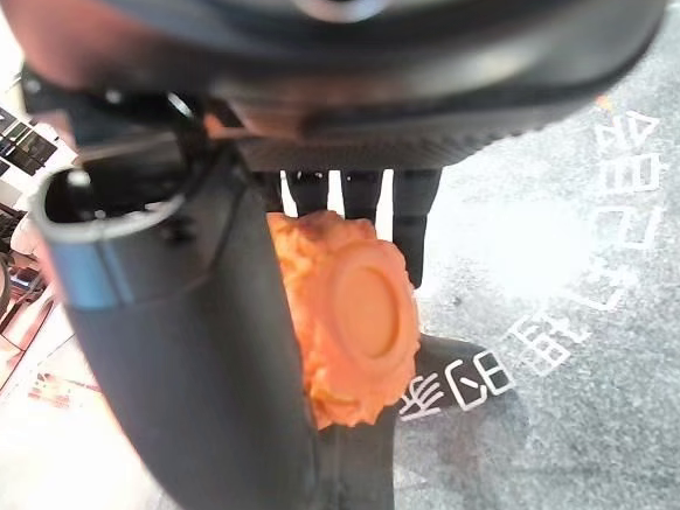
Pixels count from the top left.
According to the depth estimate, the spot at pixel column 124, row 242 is 4.0 cm from the camera.
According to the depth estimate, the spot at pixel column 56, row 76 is 4.0 cm from the camera.
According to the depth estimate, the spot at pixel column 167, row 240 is 4.2 cm from the camera.
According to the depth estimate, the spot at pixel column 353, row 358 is 9.7 cm from the camera.
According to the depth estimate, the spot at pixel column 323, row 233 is 10.4 cm from the camera.
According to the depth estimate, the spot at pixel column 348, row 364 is 9.5 cm from the camera.
